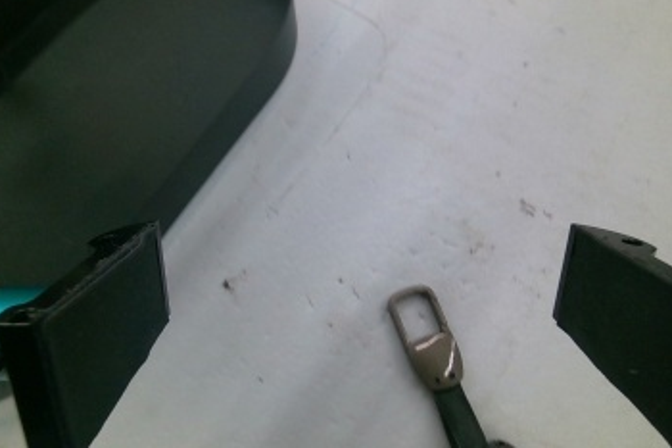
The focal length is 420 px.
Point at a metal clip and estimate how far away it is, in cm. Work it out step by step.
Position in the image: (432, 350)
Endpoints: (405, 288), (449, 387)
Size in the image = √((449 - 405)² + (387 - 288)²) = 108 px
Real size ≈ 4.3 cm
Depth = focal length · real size / size in the image = 420 · 4.3 / 108 = 16.7 cm
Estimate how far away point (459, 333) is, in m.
0.179
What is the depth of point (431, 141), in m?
0.210
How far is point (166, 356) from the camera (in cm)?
18.1
